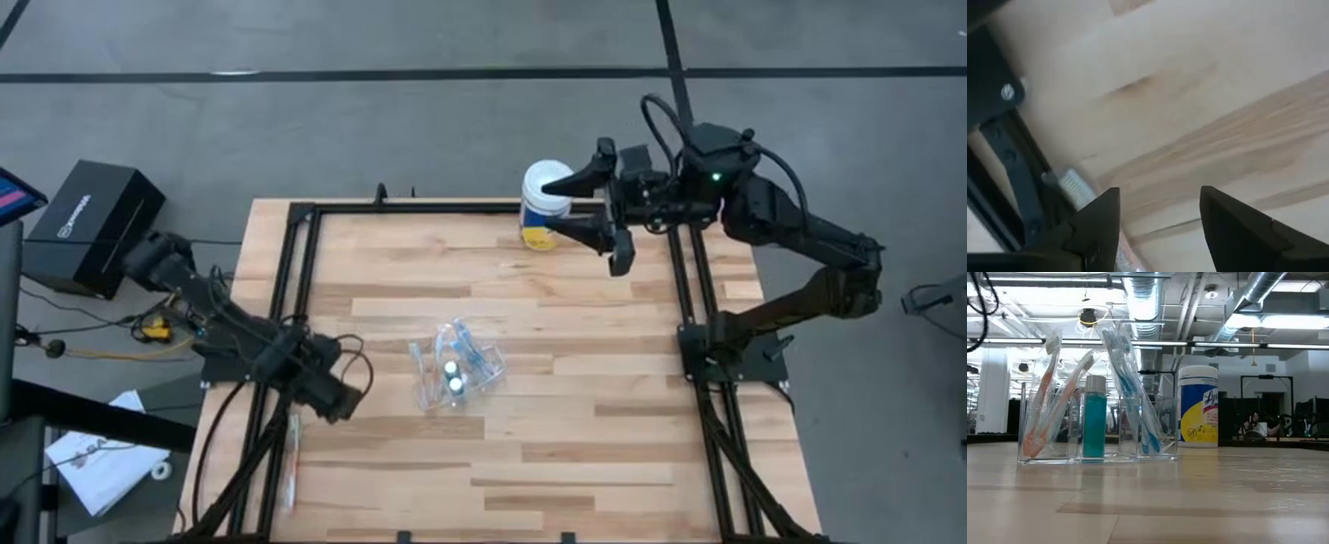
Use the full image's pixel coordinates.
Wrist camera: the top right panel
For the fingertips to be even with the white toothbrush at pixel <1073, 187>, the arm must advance 103 mm.
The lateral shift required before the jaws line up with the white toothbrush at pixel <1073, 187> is 65 mm to the left.
